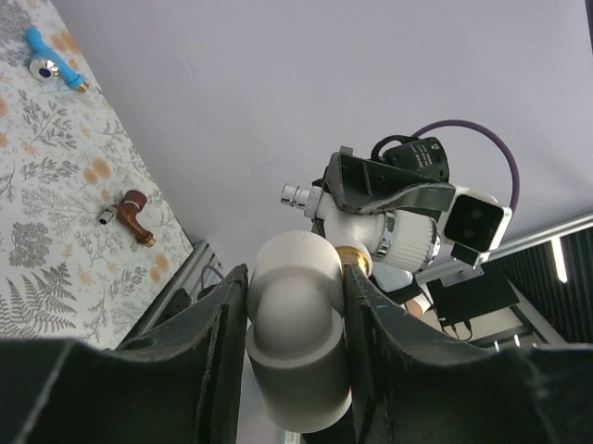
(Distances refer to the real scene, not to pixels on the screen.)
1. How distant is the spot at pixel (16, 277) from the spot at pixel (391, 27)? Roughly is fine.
74 cm
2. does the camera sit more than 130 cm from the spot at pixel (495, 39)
nope
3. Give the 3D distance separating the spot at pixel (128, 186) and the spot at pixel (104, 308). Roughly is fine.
26 cm
